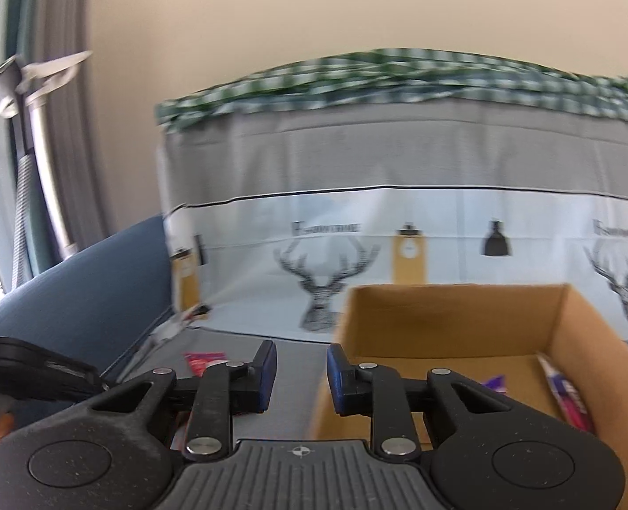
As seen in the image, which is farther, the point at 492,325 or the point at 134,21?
the point at 134,21

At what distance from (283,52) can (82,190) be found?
2.359 feet

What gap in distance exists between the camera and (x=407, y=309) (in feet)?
1.203

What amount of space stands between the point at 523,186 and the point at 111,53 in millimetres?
1184

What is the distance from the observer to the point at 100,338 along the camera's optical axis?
1.243 feet

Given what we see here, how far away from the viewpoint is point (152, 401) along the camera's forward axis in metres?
0.068

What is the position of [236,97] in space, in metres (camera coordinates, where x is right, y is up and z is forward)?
(-0.149, 0.312, 0.585)

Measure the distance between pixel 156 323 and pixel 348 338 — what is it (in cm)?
36.5

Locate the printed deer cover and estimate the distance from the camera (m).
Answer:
(394,251), 0.582 m

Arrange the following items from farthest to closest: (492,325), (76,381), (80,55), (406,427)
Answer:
(80,55) → (492,325) → (76,381) → (406,427)

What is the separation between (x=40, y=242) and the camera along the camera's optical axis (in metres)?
0.672

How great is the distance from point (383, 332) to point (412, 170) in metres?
0.327

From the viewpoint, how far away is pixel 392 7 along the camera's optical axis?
2.055ft

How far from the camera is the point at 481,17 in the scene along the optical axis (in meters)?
0.584

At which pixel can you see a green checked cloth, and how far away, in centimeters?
(394, 83), 55.1 centimeters

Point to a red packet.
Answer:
(204,361)

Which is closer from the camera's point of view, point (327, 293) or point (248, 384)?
point (248, 384)

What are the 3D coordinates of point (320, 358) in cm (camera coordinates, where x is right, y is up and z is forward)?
(1.0, -14.7, 45.2)

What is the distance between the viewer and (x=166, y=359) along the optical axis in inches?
18.11

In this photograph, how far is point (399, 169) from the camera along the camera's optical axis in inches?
22.89
